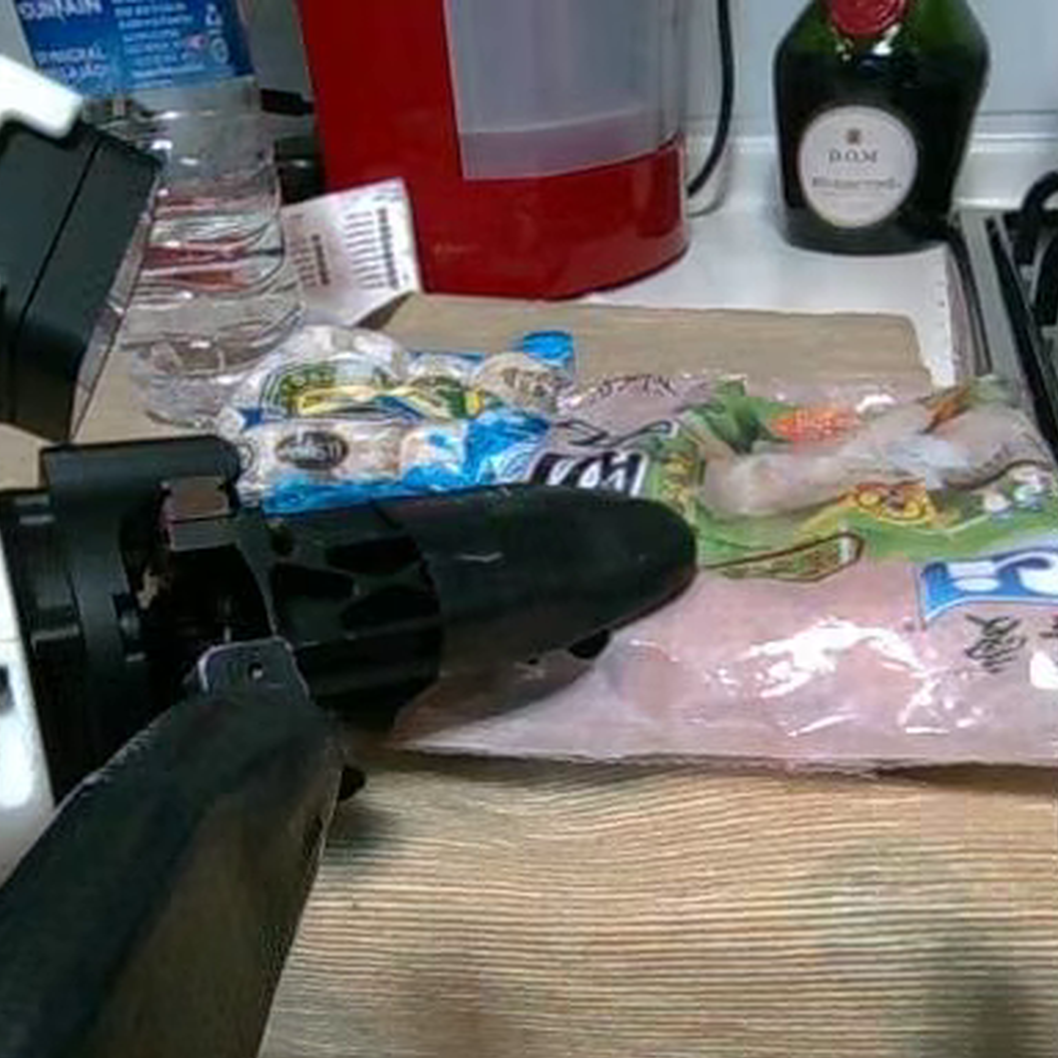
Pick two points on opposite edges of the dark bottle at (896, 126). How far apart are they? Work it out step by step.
Physical size ≈ 9.0 cm
Opposite edges: (778, 126), (971, 126)
Size in pixels = 971 − 778 = 193 px
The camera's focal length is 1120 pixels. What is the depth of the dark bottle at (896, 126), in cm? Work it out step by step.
Depth = focal length × physical size / size in pixels = 1120 × 9.0 / 193 = 52.2 cm
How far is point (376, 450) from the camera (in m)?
0.283
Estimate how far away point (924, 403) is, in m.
0.271
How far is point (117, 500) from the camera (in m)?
0.154
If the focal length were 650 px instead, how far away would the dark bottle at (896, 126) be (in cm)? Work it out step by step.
Depth = focal length × physical size / size in pixels = 650 × 9.0 / 193 = 30.3 cm
